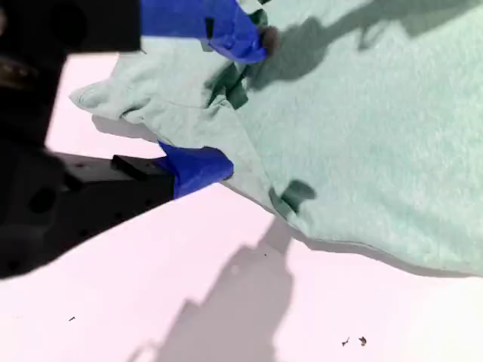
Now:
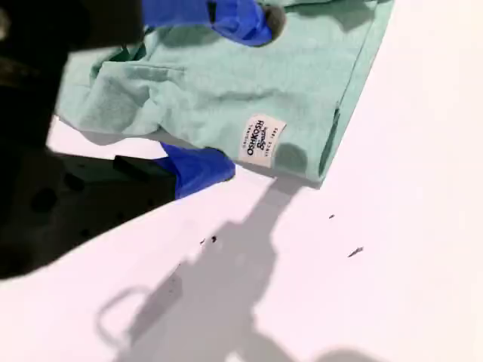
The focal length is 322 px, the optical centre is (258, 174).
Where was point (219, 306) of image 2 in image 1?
out of view
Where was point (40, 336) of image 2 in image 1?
out of view
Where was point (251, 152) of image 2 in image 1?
moved
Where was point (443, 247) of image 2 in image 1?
out of view
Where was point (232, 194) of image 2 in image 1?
[386, 280]
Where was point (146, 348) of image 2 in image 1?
out of view
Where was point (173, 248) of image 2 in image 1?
[304, 346]
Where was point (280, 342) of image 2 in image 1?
out of view
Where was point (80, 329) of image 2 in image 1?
out of view
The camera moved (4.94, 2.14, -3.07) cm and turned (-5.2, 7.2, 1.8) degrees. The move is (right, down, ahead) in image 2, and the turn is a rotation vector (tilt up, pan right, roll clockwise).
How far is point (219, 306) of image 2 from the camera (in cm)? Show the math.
Same point in image 1: out of view, so can't triangulate
Depth: about 16.0 cm
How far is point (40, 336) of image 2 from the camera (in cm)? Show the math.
Same point in image 1: out of view, so can't triangulate
Depth: about 19.3 cm
